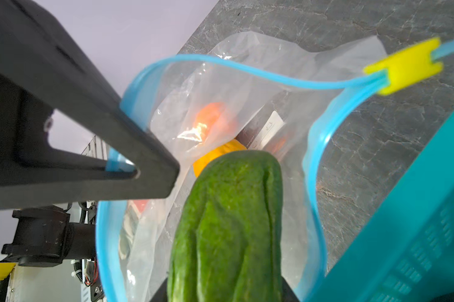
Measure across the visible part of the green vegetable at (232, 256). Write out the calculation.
Real size ≈ 4.0 cm
Opposite edges: (171, 256), (280, 256)
Size in the image = 280 - 171 = 109 px
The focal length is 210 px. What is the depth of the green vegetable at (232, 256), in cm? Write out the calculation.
Depth = focal length × real size / size in the image = 210 × 4.0 / 109 = 7.7 cm
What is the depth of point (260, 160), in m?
0.09
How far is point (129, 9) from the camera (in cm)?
43.8
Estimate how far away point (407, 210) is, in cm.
9.5
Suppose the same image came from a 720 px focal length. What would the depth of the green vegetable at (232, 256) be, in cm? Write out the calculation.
Depth = focal length × real size / size in the image = 720 × 4.0 / 109 = 26.4 cm
